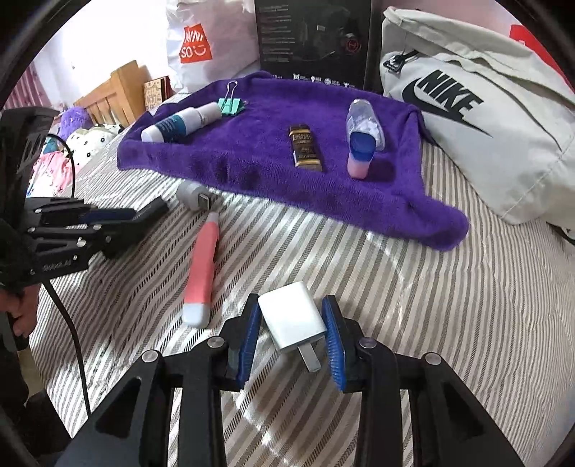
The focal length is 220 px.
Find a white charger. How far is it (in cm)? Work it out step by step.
Position in the image: (294, 322)
Edges: (272, 339), (322, 319)
Size in pixels = sqrt((322 - 272)^2 + (339 - 319)^2) = 54 px
Physical size ≈ 2.5 cm
Distance from the camera = focal length * physical size / size in pixels = 220 * 2.5 / 54 = 10.2 cm
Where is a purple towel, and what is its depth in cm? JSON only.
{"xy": [258, 137], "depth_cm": 22.6}
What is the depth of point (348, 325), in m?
0.091
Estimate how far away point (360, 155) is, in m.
0.157
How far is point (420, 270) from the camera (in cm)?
13.8
